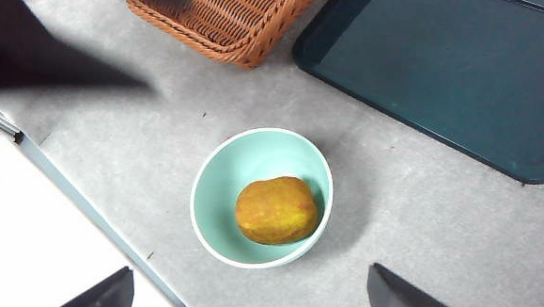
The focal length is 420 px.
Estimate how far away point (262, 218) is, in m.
0.344
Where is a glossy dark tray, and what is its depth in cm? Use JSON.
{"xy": [440, 56], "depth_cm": 39.2}
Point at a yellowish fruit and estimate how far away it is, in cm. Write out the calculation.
Pixel: (275, 211)
Edge pixels: (236, 218), (316, 204)
Apparent span = √((316 - 236)² + (218 - 204)²) = 81 px
Physical span ≈ 6.7 cm
Depth = focal length × physical span / apparent span = 420 × 6.7 / 81 = 34.7 cm
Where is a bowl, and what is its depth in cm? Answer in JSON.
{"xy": [216, 187], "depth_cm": 37.7}
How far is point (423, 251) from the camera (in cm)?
33.7
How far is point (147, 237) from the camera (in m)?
0.421
